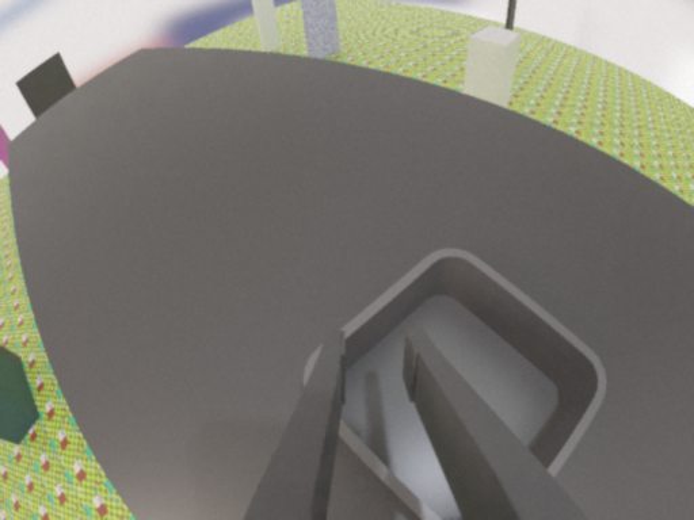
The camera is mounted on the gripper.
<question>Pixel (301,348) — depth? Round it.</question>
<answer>0.19 m.</answer>
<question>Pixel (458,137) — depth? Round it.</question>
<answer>0.30 m.</answer>
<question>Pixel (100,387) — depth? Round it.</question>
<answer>0.18 m.</answer>
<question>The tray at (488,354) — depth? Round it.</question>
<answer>0.18 m.</answer>
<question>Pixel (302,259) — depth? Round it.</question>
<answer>0.23 m.</answer>
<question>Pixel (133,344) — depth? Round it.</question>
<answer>0.20 m.</answer>
